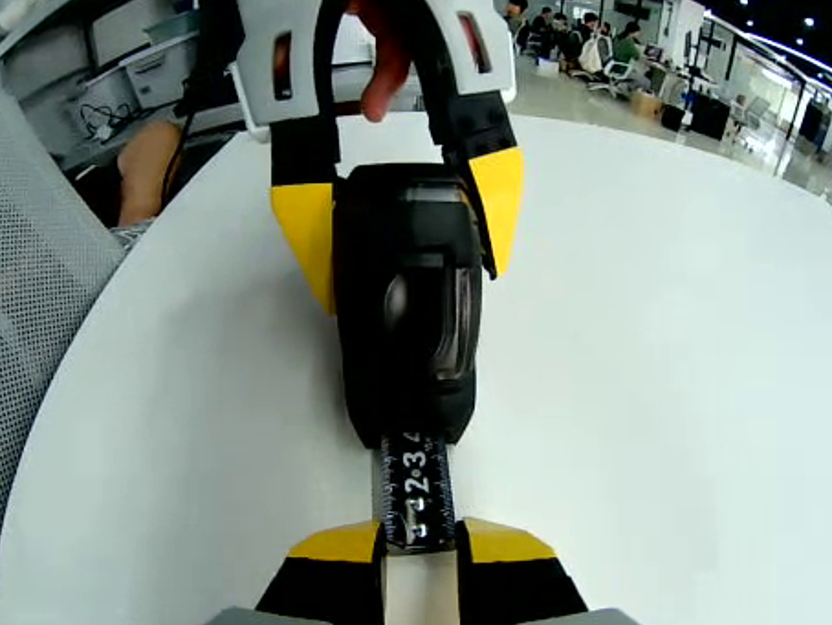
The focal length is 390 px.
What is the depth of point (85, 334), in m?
0.190
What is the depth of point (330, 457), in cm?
14.4
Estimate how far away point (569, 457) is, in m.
0.141
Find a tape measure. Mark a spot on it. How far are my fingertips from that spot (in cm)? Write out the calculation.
Where the fingertips would meet: at (421, 517), depth ≈ 12.5 cm
Tape measure: at (415, 459), depth ≈ 12.6 cm
Ahead = object depth − fingertip depth = 12.6 − 12.5 = 0.1 cm
Right of the fingertips ≈ -0.2 cm
Down from the fingertips ≈ -2.2 cm
Total distance = √(ahead² + right² + down²) = √(0.1² + (-0.2)² + (-2.2)²) = 2.2 cm
